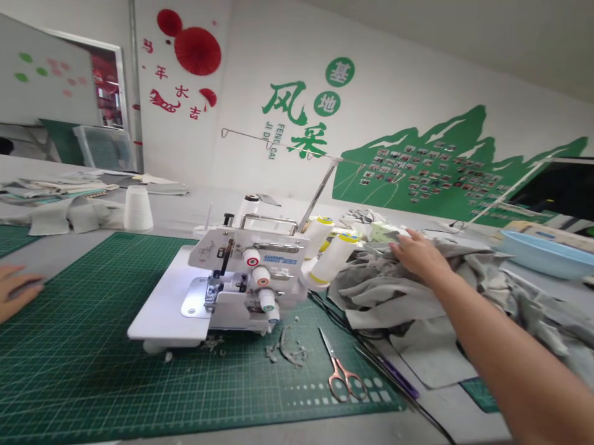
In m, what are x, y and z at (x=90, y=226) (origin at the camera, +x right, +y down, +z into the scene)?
(-0.599, 0.015, 0.471)

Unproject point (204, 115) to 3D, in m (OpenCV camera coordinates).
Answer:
(-1.123, -1.718, 2.166)

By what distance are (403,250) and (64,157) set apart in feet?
10.292

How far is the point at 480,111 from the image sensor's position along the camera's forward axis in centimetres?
328.7

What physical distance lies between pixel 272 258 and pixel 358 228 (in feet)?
2.541

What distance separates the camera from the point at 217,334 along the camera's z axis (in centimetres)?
31.6

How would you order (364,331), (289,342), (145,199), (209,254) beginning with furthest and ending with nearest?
(145,199) → (364,331) → (289,342) → (209,254)

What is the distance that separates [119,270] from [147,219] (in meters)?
0.219

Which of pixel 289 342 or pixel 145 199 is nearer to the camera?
pixel 289 342

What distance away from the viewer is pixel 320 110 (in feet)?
8.595

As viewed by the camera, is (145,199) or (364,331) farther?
(145,199)

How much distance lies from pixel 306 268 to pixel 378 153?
3566 mm

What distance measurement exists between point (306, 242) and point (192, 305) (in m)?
0.200

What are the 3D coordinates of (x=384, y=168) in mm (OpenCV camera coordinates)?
(1514, -1259, 3664)

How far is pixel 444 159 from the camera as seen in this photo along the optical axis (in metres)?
3.884

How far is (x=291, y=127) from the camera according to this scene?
8.765 feet

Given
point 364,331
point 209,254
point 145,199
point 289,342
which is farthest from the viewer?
point 145,199

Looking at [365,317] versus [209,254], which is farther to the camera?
[365,317]

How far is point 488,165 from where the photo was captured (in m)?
4.324

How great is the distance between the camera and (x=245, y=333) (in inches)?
13.25

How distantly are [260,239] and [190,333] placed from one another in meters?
0.173

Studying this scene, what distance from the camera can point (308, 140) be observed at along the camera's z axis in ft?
9.311

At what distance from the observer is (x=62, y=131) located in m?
1.519
